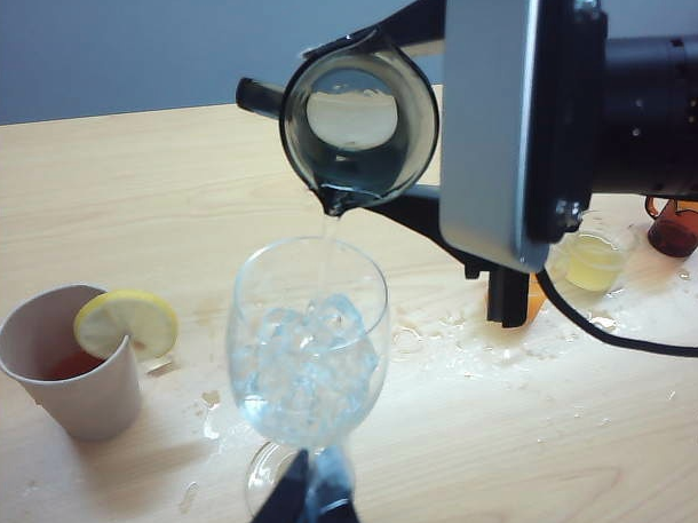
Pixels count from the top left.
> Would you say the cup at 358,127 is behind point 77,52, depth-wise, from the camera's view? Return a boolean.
False
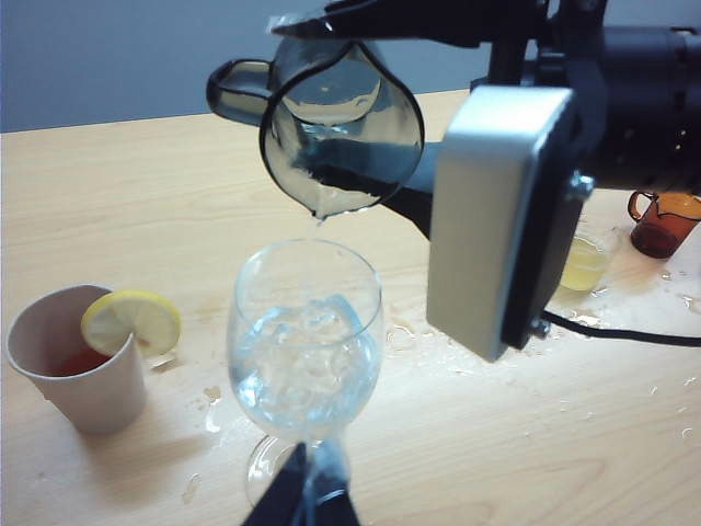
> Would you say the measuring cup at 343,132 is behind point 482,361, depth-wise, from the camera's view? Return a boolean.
False
